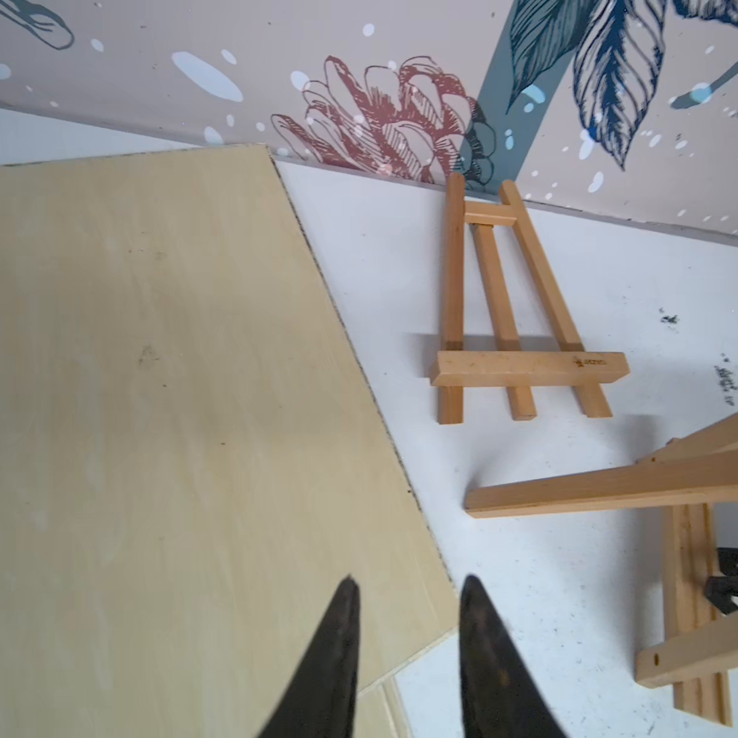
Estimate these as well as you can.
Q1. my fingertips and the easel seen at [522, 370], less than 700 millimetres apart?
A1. yes

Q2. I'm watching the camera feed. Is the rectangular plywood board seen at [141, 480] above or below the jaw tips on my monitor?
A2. above

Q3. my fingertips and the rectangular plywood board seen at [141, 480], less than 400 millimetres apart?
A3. yes

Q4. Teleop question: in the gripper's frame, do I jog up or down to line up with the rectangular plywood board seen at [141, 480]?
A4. down

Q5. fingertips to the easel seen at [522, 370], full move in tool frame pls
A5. 101 millimetres right, 82 millimetres down, 257 millimetres forward

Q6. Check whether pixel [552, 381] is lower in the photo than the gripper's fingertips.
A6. no

